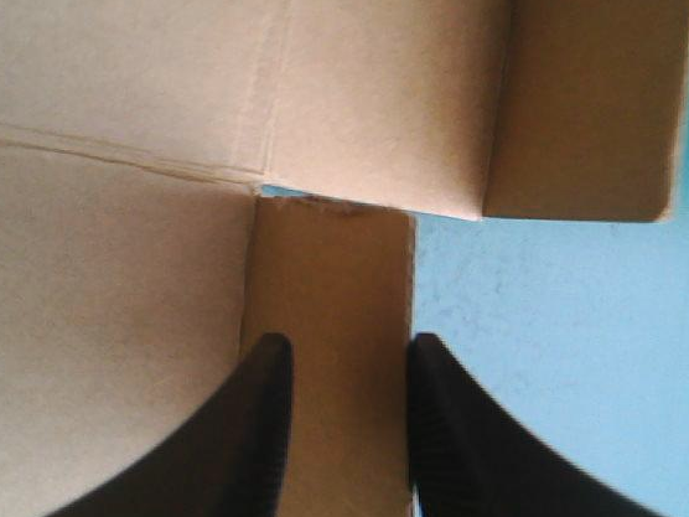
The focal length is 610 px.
Q: Of the box seen at [93, 73] and the point at [257, 51], which has the smaller depth? Use a full sentence.
A: Of the box seen at [93, 73] and the point at [257, 51], the one in front from the camera's view is the box seen at [93, 73].
Q: Say the depth of the point at [621, 326]. Report lengths in meters. A rough figure will do. Use a full sentence.
A: From where the picture was taken, the point at [621, 326] is about 0.33m away.
Q: The point at [626, 259] nearer to the lens than the point at [329, 53]?
A: no
Q: What's the z-distance of the point at [440, 349] from the camera, in meters? A rough figure will do. Use a full sentence.
A: The z-distance from the camera to the point at [440, 349] is 0.11m.
Q: hey which is further back, the point at [404, 73] or the point at [640, 306]
Use a full sentence.
A: Of the point at [404, 73] and the point at [640, 306], the more distant from the viewpoint is the point at [640, 306].
